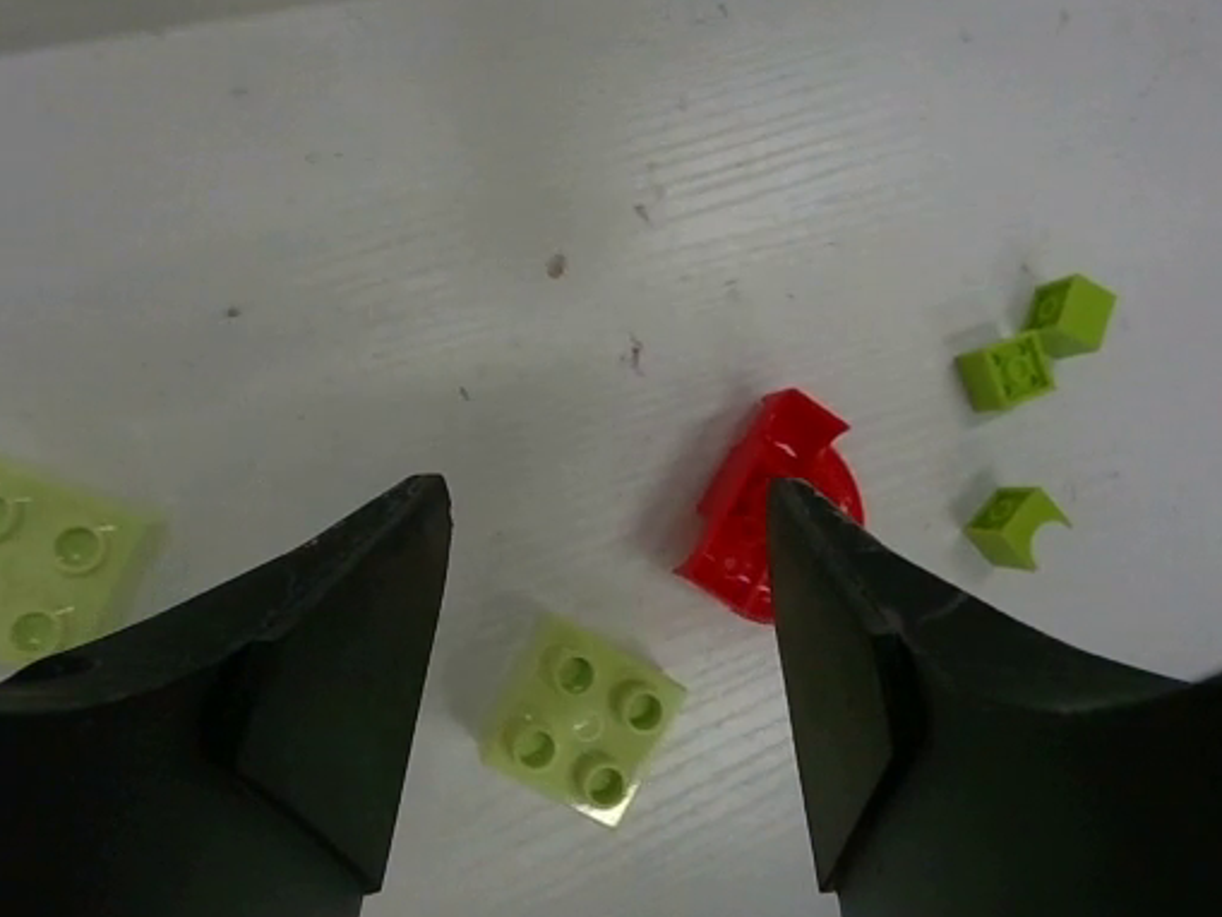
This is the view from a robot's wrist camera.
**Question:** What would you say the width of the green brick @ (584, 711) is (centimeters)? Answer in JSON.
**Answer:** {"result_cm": 3.2}

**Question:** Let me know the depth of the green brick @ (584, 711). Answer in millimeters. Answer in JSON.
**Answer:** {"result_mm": 188}

